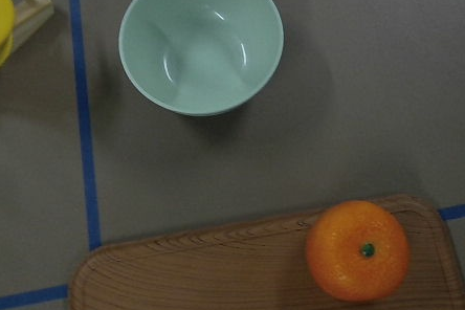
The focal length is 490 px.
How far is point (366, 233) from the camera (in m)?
0.349
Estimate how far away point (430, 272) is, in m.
0.384
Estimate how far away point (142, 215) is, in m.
0.415
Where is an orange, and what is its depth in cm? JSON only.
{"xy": [358, 252], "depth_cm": 34.4}
